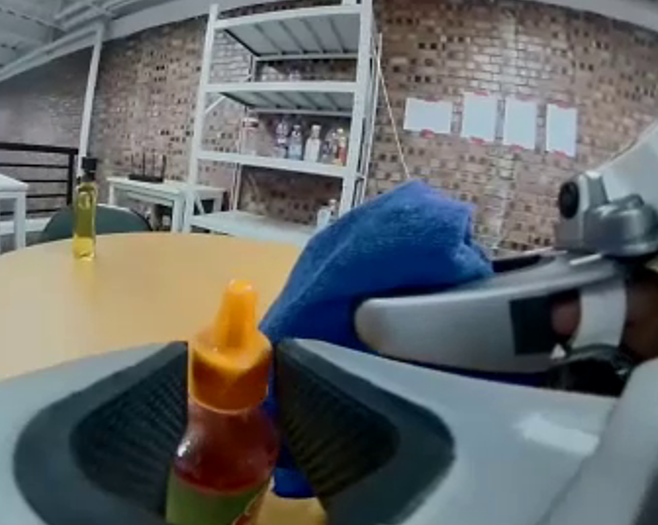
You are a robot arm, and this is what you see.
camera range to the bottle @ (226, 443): 11 cm
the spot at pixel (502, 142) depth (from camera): 177 cm
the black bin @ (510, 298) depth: black bin not found
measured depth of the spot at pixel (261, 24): 138 cm
